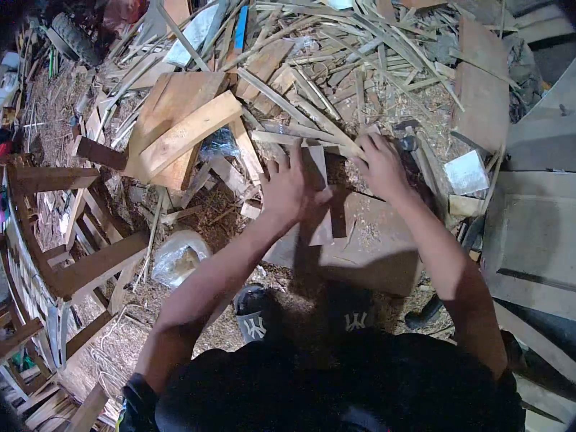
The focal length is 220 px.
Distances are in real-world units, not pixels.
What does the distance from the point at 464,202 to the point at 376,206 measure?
0.900ft

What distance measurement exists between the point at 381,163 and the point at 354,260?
0.219m

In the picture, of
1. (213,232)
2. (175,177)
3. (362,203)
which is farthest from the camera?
(213,232)

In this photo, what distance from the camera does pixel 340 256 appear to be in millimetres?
466

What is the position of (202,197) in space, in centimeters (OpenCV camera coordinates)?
(-19.7, -4.3, 48.0)

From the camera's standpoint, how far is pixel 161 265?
43.4cm

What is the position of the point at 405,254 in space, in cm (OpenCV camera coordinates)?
(26.8, 8.7, 45.1)

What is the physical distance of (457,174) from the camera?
424 mm

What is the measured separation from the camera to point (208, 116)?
37.0 centimetres

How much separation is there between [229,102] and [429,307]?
2.266 feet

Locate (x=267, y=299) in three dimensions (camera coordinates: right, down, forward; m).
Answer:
(-0.052, 0.204, 0.517)

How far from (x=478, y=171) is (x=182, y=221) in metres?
0.695

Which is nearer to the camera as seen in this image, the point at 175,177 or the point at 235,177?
the point at 175,177

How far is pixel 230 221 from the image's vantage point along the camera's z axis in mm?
489

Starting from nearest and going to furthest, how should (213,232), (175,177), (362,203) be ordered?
1. (175,177)
2. (362,203)
3. (213,232)

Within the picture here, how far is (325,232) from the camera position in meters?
0.418

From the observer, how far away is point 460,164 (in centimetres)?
40.1

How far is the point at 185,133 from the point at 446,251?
49.3cm

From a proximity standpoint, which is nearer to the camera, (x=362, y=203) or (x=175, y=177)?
(x=175, y=177)

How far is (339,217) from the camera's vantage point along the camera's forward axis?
0.448 m

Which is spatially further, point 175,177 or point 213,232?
point 213,232

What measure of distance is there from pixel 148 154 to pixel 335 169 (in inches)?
15.31

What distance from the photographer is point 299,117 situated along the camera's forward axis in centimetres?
44.4
